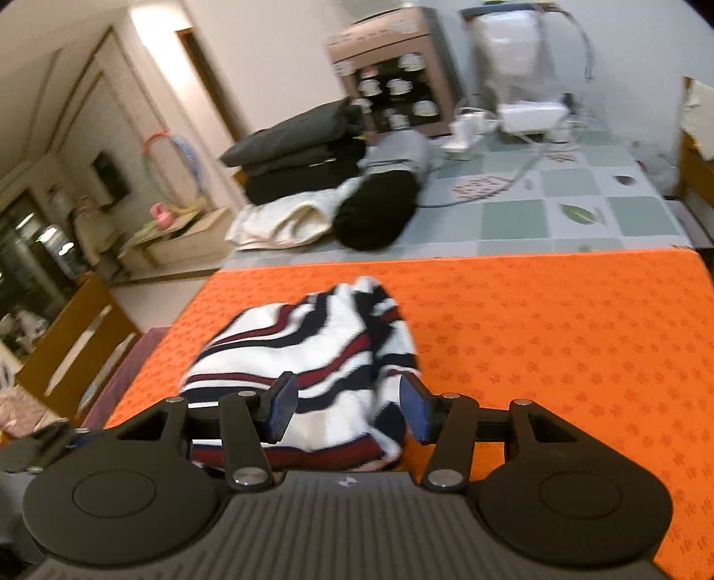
what is distance of the spot at pixel (347, 248) to the camera
A rough figure will do. 489 mm
whats closer to the camera the spot at pixel (147, 64) or the spot at pixel (235, 93) The spot at pixel (235, 93)
What distance separates the spot at pixel (121, 59) from the camera? A rough figure will do. 1803 mm
How far apart, point to point, are the spot at pixel (363, 226) and the spot at pixel (147, 64)? A rough figure will do. 2853 mm
i need the depth for the spot at pixel (441, 491)
A rough figure will do. 53 mm
So how far away from us is the spot at pixel (577, 99) in this picture? A rough figure will do. 458 mm
please estimate depth for the spot at pixel (363, 226)
A rough figure will do. 442 mm
